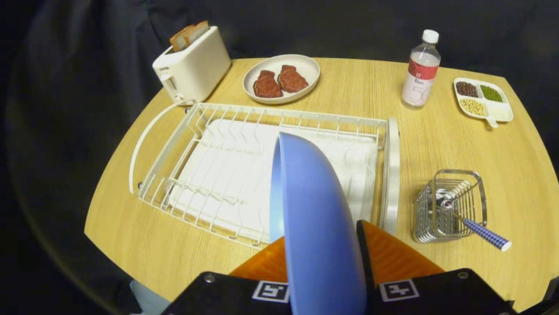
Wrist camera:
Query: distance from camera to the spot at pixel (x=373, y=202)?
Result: around 0.315 metres
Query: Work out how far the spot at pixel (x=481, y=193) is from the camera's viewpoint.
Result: around 0.192 metres
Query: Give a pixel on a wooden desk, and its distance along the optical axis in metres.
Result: (x=460, y=143), 0.331 metres
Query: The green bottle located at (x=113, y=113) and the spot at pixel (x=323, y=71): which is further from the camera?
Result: I don't see any green bottle in this image.
